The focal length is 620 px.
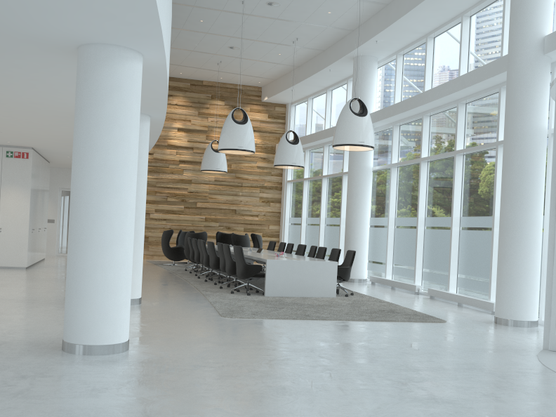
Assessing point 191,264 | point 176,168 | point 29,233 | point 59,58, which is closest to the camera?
point 59,58

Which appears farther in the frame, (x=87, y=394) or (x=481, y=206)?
(x=481, y=206)

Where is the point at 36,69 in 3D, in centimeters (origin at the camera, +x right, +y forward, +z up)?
(-287, 748, 165)

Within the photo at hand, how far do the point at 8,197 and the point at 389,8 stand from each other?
10401 mm

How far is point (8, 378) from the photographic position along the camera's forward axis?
16.9 feet

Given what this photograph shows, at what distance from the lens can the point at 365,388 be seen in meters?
5.37

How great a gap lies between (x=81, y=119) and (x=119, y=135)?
41 centimetres

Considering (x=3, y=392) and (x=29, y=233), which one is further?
(x=29, y=233)

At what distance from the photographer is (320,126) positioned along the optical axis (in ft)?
71.0

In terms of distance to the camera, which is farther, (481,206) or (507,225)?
(481,206)

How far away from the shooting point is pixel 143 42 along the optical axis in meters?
6.14

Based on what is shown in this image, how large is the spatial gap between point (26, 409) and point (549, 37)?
9023 mm

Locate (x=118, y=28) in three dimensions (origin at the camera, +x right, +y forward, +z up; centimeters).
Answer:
(-145, 573, 164)

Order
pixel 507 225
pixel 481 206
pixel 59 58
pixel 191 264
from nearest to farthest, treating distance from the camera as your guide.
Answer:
1. pixel 59 58
2. pixel 507 225
3. pixel 481 206
4. pixel 191 264

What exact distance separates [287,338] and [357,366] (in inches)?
63.6

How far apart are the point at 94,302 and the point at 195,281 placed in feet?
27.4

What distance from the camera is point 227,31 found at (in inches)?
683

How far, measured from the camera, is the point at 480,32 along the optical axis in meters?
12.9

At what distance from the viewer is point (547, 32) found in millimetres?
9874

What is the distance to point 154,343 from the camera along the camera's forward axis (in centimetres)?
692

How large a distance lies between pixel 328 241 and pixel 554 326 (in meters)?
12.9

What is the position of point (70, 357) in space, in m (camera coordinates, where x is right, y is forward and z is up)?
(-2.01, 6.01, -1.45)

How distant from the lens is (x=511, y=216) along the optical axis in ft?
32.3
